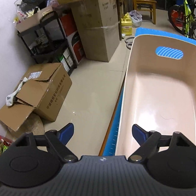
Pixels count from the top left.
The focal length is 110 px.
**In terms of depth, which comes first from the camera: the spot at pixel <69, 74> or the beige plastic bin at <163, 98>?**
The beige plastic bin at <163, 98>

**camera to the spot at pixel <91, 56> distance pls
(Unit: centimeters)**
106.4cm

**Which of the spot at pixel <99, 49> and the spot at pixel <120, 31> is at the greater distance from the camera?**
The spot at pixel <120, 31>

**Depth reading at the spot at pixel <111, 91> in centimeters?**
85.9cm

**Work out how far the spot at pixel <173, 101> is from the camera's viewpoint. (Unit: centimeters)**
24.0cm

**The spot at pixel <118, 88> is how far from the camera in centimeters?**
86.8cm

